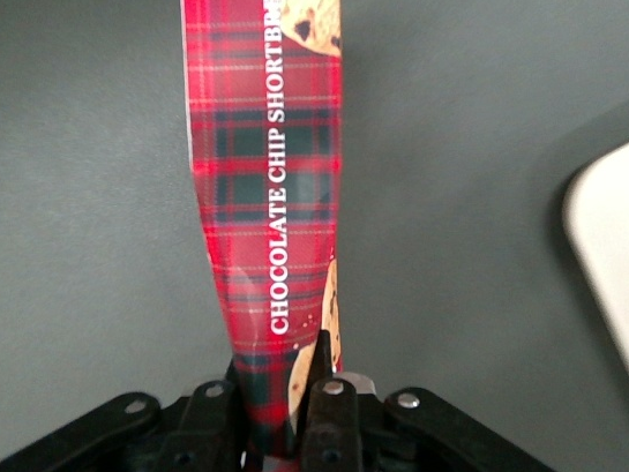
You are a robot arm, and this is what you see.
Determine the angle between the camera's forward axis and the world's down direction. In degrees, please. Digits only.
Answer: 10
